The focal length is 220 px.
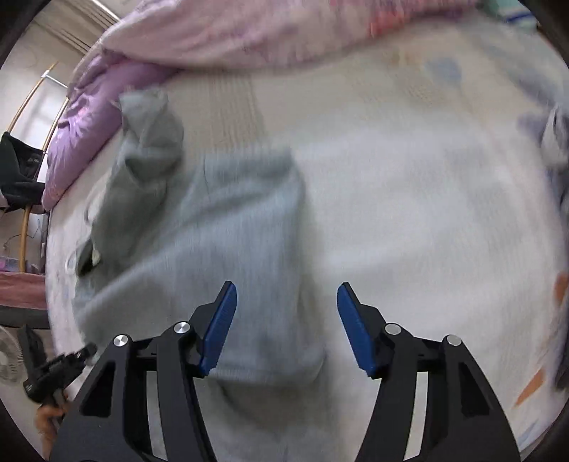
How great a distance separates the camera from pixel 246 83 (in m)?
0.303

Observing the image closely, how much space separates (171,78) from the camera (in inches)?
13.98

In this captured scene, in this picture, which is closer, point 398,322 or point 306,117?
point 398,322

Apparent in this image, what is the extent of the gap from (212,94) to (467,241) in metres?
0.446

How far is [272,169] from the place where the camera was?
0.240 meters

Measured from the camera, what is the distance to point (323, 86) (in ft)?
0.867

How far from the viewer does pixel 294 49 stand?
0.833 ft

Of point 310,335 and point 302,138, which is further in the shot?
point 302,138

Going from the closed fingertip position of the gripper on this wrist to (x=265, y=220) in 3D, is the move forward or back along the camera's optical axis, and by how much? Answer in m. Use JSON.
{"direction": "forward", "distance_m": 0.088}

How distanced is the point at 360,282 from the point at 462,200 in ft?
0.506

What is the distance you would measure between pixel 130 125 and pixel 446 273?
44.4 centimetres

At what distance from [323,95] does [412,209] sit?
196 mm

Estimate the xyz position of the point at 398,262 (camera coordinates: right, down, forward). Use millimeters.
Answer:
(118, 32, 205)

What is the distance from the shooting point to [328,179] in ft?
0.797

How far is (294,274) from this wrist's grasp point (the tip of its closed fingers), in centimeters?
7.8

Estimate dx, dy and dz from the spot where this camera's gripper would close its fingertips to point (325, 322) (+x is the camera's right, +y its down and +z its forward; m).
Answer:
(0.042, 0.059, 0.084)

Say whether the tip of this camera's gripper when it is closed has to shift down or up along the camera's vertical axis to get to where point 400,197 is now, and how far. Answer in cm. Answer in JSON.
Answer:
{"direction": "up", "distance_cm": 7.3}

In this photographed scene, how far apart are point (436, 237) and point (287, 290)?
0.168 meters

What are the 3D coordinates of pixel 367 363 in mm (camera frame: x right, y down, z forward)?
(30, 48, 66)

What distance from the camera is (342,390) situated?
0.192 m

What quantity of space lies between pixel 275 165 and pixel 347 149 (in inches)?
3.45

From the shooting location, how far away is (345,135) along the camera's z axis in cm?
24.4

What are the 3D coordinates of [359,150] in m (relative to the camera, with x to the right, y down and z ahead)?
(0.088, -0.096, 0.236)

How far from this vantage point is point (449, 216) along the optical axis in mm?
191

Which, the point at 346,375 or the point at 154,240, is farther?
the point at 154,240
